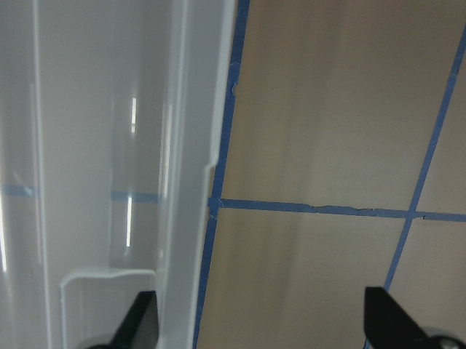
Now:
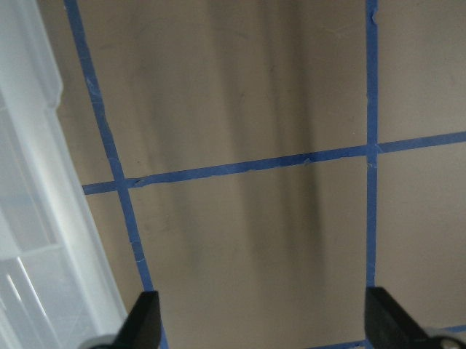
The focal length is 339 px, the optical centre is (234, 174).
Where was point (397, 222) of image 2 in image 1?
[228, 271]
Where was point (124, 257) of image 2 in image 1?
out of view
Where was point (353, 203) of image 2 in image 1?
[191, 247]
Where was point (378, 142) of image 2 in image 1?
[221, 197]
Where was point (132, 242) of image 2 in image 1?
out of view
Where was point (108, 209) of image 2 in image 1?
out of view
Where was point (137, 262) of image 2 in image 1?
out of view
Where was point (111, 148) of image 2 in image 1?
out of view
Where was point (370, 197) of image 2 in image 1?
[207, 245]
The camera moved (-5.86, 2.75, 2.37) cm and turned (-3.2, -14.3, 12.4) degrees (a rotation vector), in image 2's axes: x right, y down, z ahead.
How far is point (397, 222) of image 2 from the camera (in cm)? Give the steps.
In image 1: (228, 271)
Lens distortion: small
Corrected for the turn = (228, 271) rotated by (3.2, 14.3, -12.4) degrees = (333, 244)
Shift in x = 333 - 397 = -64 px
Pixels from centre = 333 - 234 = 99 px
Depth = (focal length · move right - pixels from centre · move ahead) / shift = (339 · (-5.86) - 99 · 2.37) / (-64) = (-1986.54 - 234.63) / (-64) = -2221.17 / (-64) = 34.7 cm
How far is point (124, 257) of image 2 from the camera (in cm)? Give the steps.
In image 1: out of view, so can't triangulate
Estimated depth ≈ 34.2 cm
